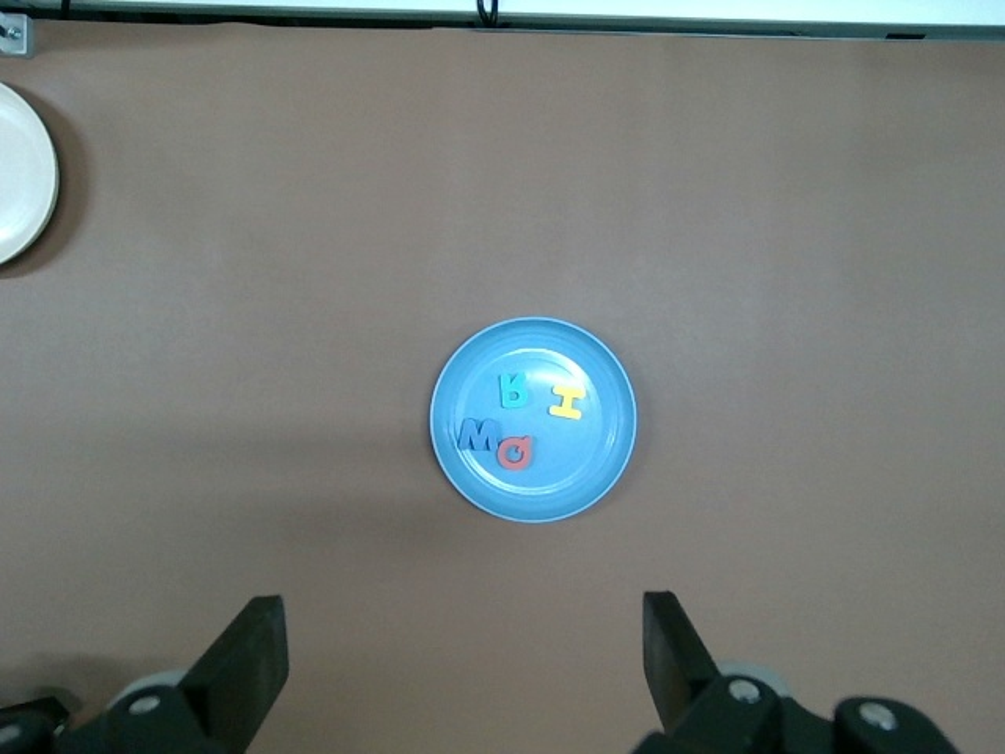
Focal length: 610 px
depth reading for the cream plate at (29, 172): 614 millimetres
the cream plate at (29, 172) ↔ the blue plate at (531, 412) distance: 567 millimetres
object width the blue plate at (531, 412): 196 millimetres
